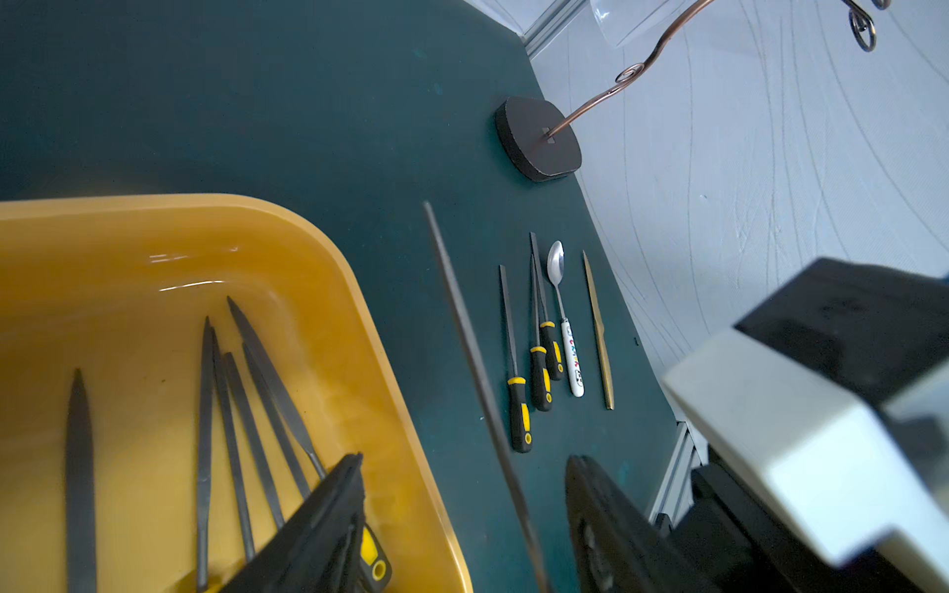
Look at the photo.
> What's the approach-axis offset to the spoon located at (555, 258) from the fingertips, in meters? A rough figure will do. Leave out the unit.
0.33
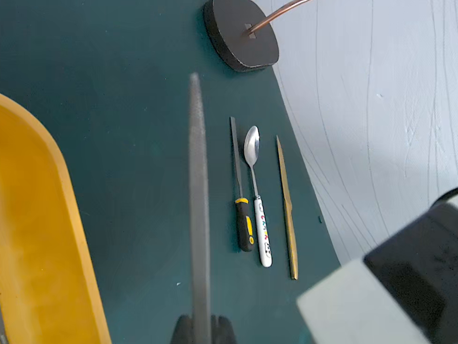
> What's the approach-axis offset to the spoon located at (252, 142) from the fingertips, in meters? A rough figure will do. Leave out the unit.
0.34
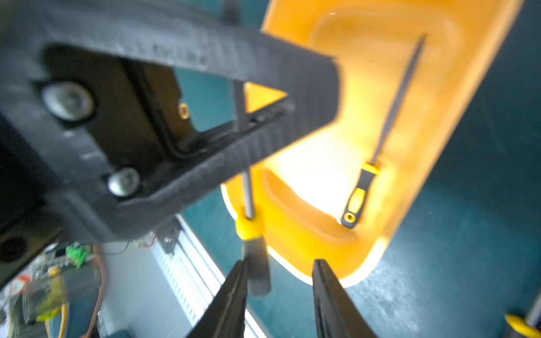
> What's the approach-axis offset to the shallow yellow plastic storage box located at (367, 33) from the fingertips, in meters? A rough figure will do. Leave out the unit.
0.16
